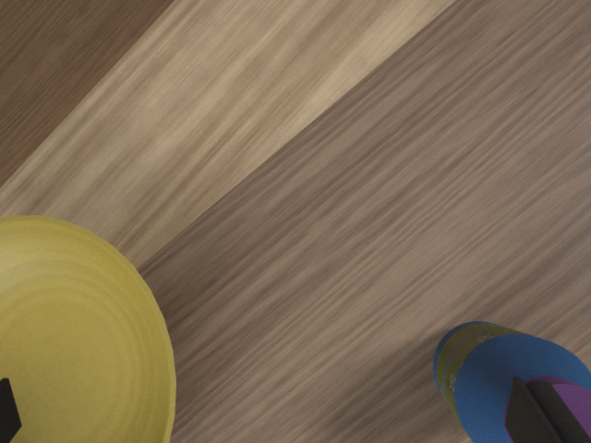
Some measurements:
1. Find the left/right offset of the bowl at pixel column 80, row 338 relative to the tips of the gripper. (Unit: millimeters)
For the fingers to line up with the bowl at pixel column 80, row 338, the hand should shift 127 millimeters left.
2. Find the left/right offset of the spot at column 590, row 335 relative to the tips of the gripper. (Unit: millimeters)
For the fingers to line up with the spot at column 590, row 335, the hand should shift 161 millimeters right.
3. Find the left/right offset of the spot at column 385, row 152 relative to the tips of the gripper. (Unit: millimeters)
For the fingers to line up with the spot at column 385, row 152, the hand should shift 58 millimeters right.
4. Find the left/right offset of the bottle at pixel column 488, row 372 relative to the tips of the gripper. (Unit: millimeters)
For the fingers to line up with the bottle at pixel column 488, row 372, the hand should shift 78 millimeters right.
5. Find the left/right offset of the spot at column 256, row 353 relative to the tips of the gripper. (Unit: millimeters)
For the fingers to line up with the spot at column 256, row 353, the hand should shift 18 millimeters left.
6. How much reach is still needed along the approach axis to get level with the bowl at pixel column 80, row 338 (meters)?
Only counting the approach direction, the bowl at pixel column 80, row 338 is forward of the fingertip plane by 0.164 meters.
